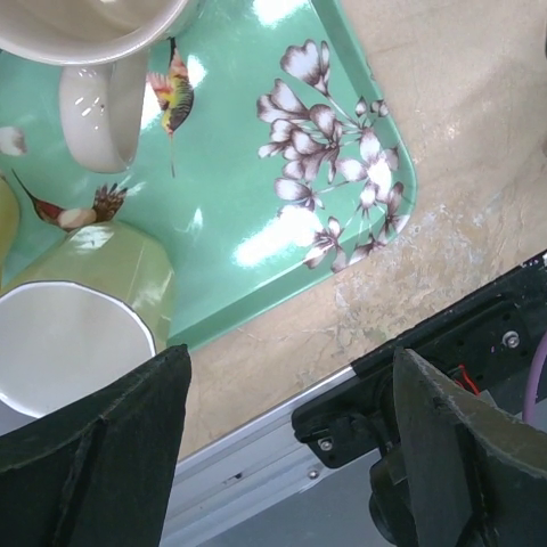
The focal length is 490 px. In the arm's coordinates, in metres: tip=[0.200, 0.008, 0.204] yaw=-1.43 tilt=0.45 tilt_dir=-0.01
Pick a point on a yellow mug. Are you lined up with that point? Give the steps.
Yellow mug: at (73, 327)
Going straight down, the gripper lands at: (280, 201)
Error right in the image ≈ -0.112 m
Error up in the image ≈ -0.046 m
Image right, in the arm's axes = (cos(yaw), sin(yaw)) = (cos(-1.43), sin(-1.43)) = (0.140, -0.990)
Image up, in the arm's axes = (-sin(yaw), cos(yaw)) = (0.990, 0.140)
Move = error right * image right + error up * image up = -0.112 * (0.140, -0.990) + (-0.046) * (0.990, 0.140) = (-0.061, 0.104) m
Goal = tip + move = (0.200, 0.008) + (-0.061, 0.104) = (0.139, 0.112) m
Length of the move = sqrt((-0.061)^2 + 0.104^2) = 0.121 m
Lined up (within 0.02 m)? 0.121 >= 0.02, so no
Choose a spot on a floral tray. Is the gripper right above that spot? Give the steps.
Floral tray: at (268, 185)
Going straight down, the gripper lands at: (280, 201)
Error right in the image ≈ -0.008 m
Error up in the image ≈ 0.011 m
Image right, in the arm's axes = (cos(yaw), sin(yaw)) = (cos(-1.43), sin(-1.43)) = (0.140, -0.990)
Image up, in the arm's axes = (-sin(yaw), cos(yaw)) = (0.990, 0.140)
Move = error right * image right + error up * image up = -0.008 * (0.140, -0.990) + 0.011 * (0.990, 0.140) = (0.010, 0.009) m
Goal = tip + move = (0.200, 0.008) + (0.010, 0.009) = (0.210, 0.017) m
Length of the move = sqrt(0.010^2 + 0.009^2) = 0.013 m
Lined up (within 0.02 m)? 0.013 < 0.02, so yes
